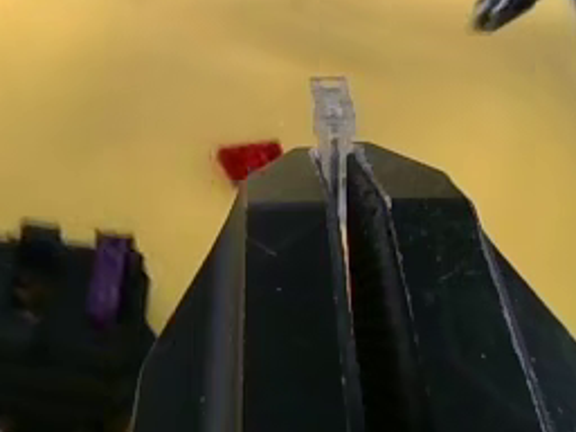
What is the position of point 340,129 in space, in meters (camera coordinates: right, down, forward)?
(0.006, -0.010, 0.100)

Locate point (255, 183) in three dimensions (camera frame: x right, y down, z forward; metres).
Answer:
(-0.003, -0.003, 0.083)

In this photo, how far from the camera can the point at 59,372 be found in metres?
0.166

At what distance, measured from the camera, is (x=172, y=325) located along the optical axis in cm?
7.1

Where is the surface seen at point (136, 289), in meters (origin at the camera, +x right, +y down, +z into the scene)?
(-0.032, 0.015, 0.187)

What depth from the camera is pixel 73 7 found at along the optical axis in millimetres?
303

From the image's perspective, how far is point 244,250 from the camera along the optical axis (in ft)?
0.239

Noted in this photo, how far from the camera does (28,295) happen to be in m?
0.175

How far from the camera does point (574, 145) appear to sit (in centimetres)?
30.2

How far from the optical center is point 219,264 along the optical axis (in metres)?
0.075

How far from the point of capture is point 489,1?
0.494ft

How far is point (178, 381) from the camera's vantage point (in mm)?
66
